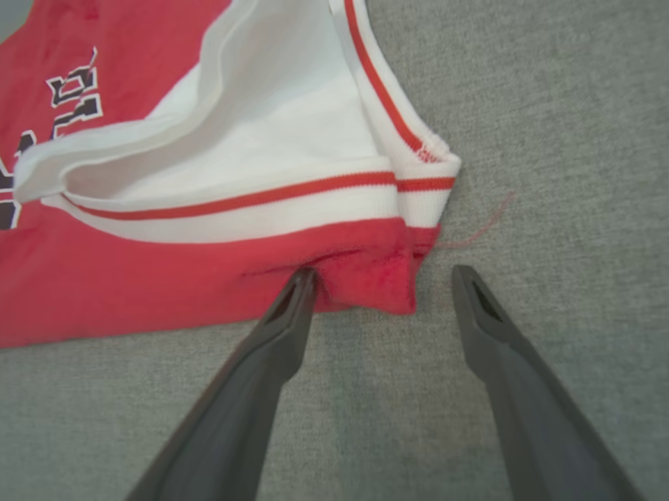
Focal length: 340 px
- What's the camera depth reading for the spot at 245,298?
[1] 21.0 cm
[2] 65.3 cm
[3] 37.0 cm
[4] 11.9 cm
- [4]
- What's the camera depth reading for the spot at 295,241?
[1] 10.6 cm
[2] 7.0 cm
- [1]
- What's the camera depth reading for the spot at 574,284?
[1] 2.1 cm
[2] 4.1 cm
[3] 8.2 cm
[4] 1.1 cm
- [3]
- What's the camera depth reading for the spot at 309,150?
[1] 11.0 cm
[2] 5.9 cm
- [1]
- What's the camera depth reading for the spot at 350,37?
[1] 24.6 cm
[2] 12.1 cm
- [2]
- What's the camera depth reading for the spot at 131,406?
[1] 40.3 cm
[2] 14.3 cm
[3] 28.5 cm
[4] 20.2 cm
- [2]
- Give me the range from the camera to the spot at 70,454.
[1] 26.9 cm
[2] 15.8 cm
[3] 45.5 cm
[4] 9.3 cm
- [2]
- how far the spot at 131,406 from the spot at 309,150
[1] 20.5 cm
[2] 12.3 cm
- [2]
